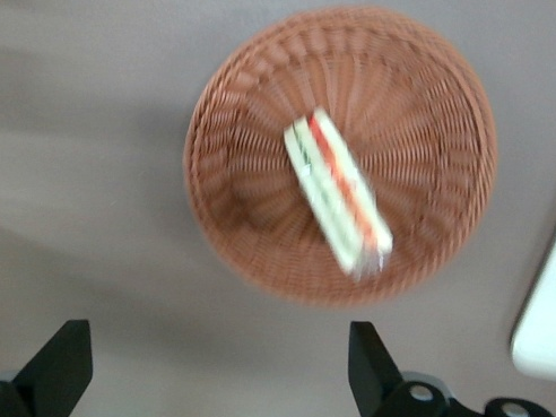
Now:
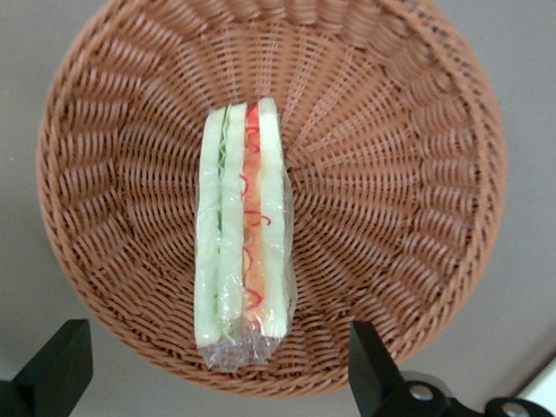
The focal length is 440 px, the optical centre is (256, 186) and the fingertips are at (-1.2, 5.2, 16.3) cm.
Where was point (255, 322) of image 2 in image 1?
[373, 246]
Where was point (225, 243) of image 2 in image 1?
[336, 209]
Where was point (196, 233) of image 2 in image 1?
[311, 210]
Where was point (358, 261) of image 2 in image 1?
[414, 191]
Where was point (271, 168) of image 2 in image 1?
[341, 154]
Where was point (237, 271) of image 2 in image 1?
[350, 222]
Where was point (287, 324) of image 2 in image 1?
[392, 240]
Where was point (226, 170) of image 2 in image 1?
[314, 164]
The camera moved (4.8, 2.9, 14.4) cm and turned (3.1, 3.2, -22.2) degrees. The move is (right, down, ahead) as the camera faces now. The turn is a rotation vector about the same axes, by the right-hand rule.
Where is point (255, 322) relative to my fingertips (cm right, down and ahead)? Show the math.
In image 1: (373, 246)
Lens distortion: small
Without the rotation = (373, 246) rotated by (-3.1, -3.2, 22.2) degrees = (313, 304)
Shift in x = 313 - 255 = 58 px
Pixels from centre = 313 - 256 = 57 px
Depth = (focal length · move right - pixels from centre · move ahead) / shift = (440 · 4.8 - 57 · 14.4) / 58 = (2112 - 820.8) / 58 = 1291.2 / 58 = 22.3 cm
Right of the camera = (x - centre x) · depth / focal length = (255 - 256) · 22.3 / 440 = -0.1 cm
Down from the camera = (y - centre y) · depth / focal length = (322 - 186) · 22.3 / 440 = 6.9 cm
Offset = (right, down, depth) - fingertips = (-0.1, 6.9, 22.3) - (-1.2, 5.2, 16.3) = (1.1, 1.7, 6.0) cm
Between the fingers? no
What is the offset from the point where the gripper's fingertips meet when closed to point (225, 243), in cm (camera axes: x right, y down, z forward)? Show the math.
In image 1: (336, 209)
Lens distortion: small
Without the rotation = (336, 209) rotated by (-3.1, -3.2, 22.2) degrees = (293, 256)
Shift in x = 293 - 225 = 68 px
Pixels from centre = 293 - 256 = 37 px
Depth = (focal length · move right - pixels from centre · move ahead) / shift = (440 · 4.8 - 37 · 14.4) / 68 = (2112 - 532.8) / 68 = 1579.2 / 68 = 23.2 cm
Right of the camera = (x - centre x) · depth / focal length = (225 - 256) · 23.2 / 440 = -1.6 cm
Down from the camera = (y - centre y) · depth / focal length = (243 - 186) · 23.2 / 440 = 3.0 cm
Offset = (right, down, depth) - fingertips = (-1.6, 3.0, 23.2) - (-1.2, 5.2, 16.3) = (-0.4, -2.2, 6.9) cm
Between the fingers? no
